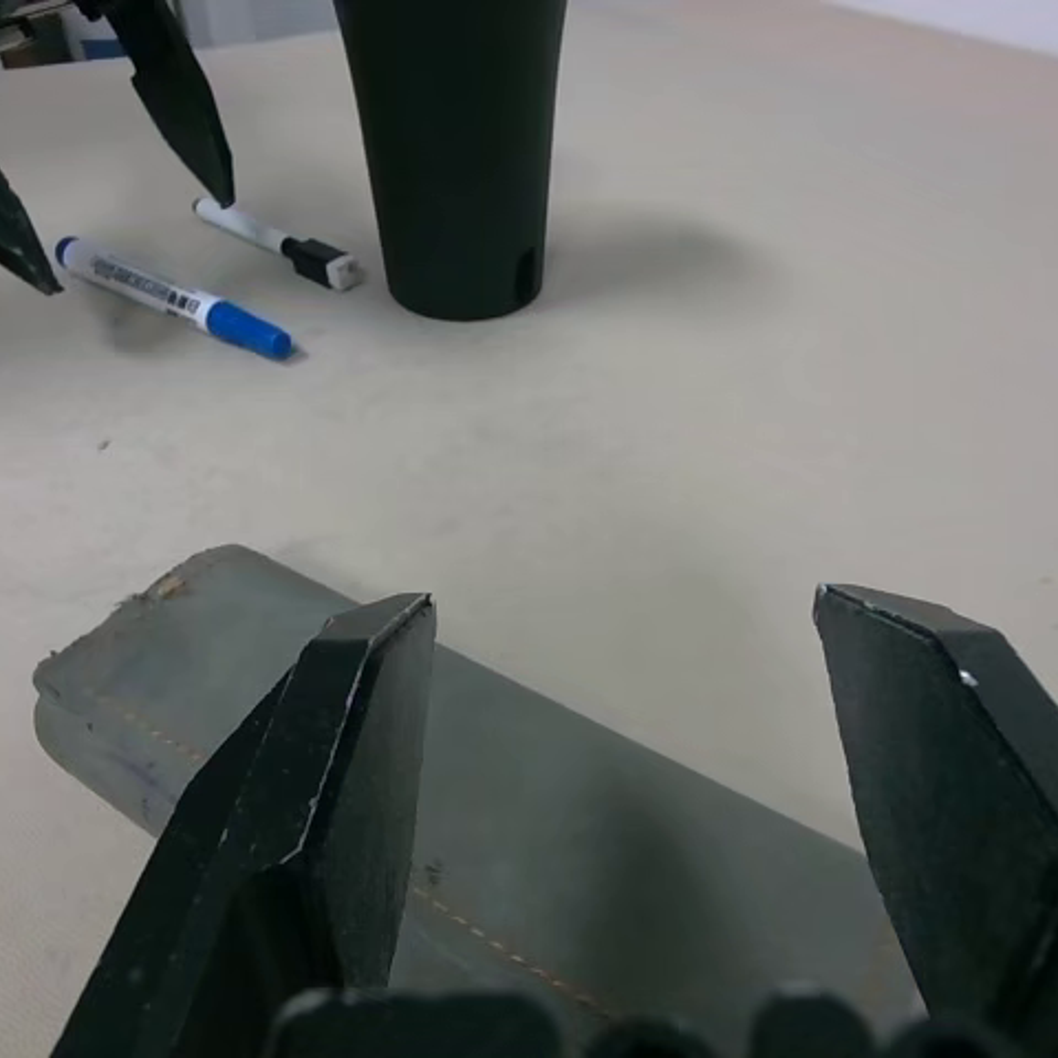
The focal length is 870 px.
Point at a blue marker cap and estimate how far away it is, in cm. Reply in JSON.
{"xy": [225, 320], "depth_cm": 28.1}
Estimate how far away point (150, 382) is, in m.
0.27
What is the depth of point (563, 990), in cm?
11.7
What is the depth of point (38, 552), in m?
0.22
